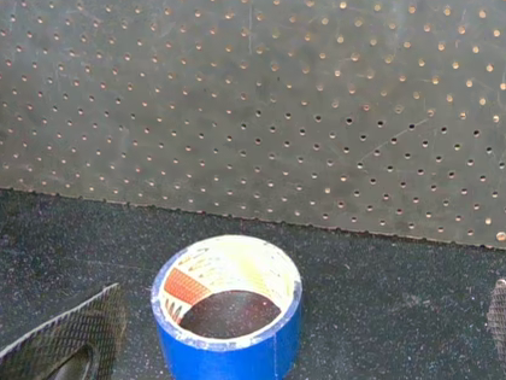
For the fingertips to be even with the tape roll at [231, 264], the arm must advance 14.1 centimeters.
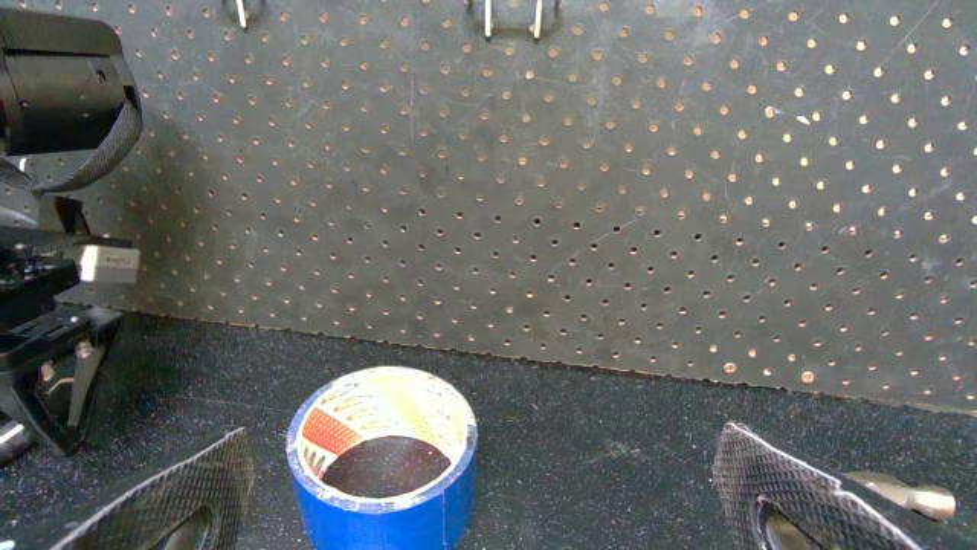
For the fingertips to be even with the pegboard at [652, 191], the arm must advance 23.1 centimeters.
